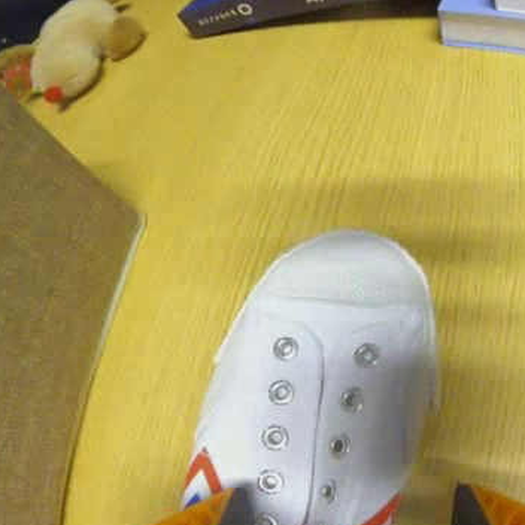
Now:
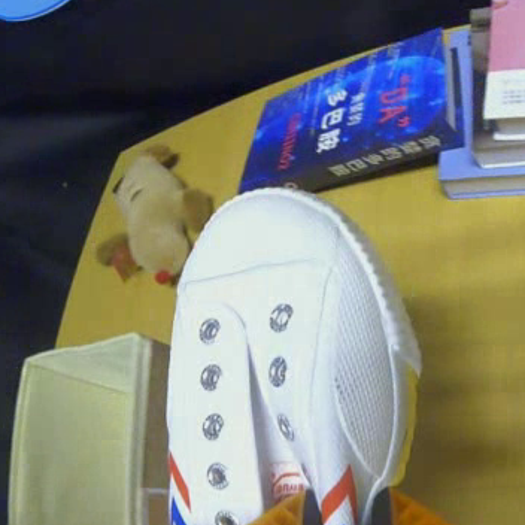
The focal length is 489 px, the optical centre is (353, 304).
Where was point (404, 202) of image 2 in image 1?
[382, 46]
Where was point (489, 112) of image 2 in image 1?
out of view
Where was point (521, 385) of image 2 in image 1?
[508, 267]
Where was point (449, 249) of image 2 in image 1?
[428, 92]
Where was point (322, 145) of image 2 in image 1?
out of view
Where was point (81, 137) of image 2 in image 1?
out of view
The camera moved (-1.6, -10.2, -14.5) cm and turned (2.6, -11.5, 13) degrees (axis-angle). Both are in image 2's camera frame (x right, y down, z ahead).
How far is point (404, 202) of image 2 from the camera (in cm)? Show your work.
Match in image 1: (382, 46)
Lens distortion: too large to triangulate
Depth ≈ 47.4 cm
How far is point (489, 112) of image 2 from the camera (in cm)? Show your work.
Match in image 1: out of view, so can't triangulate
Depth ≈ 34.5 cm
